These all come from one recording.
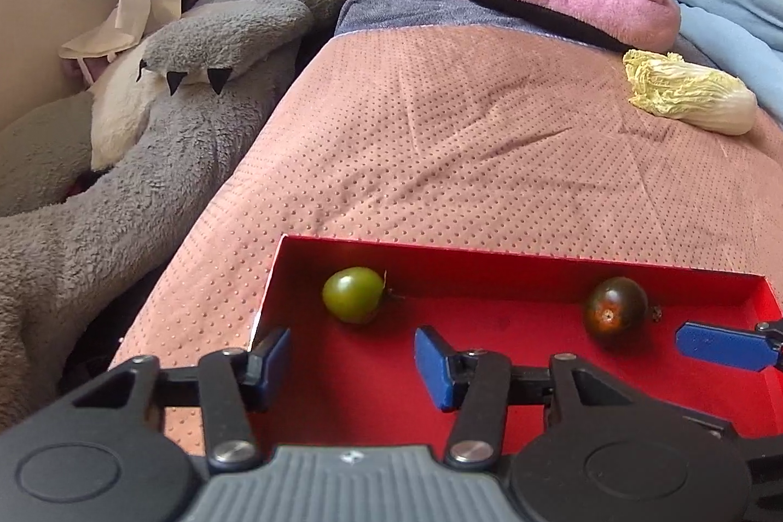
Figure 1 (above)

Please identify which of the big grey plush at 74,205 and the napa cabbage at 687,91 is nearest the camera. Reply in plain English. The nearer one is the napa cabbage.
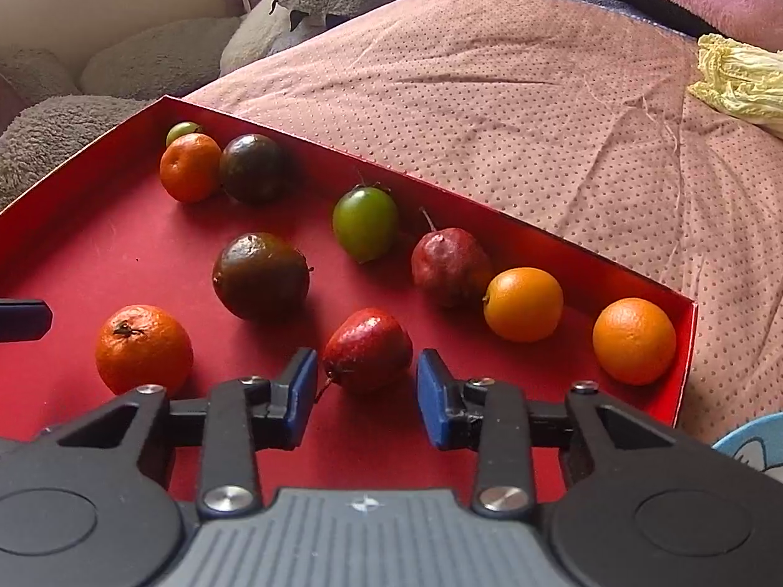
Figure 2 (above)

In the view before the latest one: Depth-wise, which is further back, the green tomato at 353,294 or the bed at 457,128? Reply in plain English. Farther: the bed
